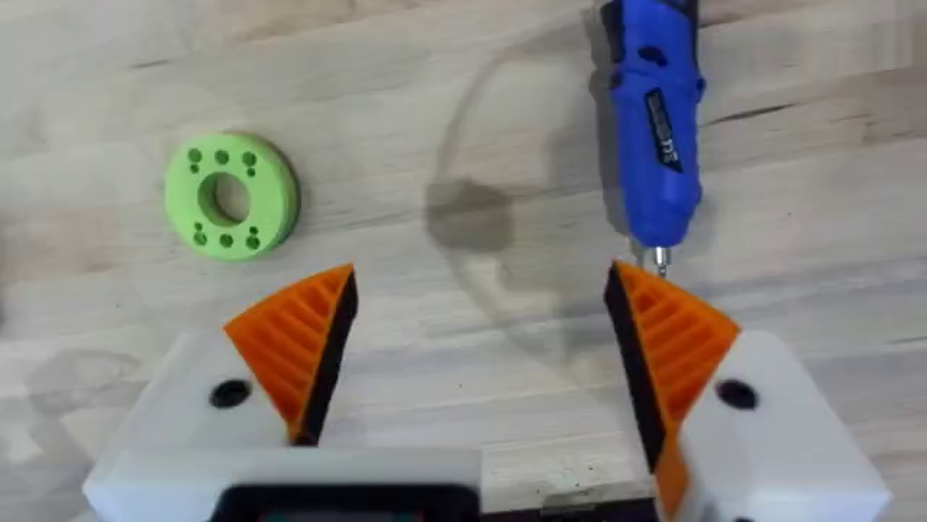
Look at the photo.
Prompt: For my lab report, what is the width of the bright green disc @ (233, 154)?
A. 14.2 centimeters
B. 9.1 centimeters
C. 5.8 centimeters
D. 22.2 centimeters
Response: B

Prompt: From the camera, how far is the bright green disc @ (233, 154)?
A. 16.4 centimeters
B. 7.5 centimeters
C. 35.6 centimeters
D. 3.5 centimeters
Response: C

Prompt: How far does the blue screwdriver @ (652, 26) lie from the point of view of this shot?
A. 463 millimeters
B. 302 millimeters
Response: B

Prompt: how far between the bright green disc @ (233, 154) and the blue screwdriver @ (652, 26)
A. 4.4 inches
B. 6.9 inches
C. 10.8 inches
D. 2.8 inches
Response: C

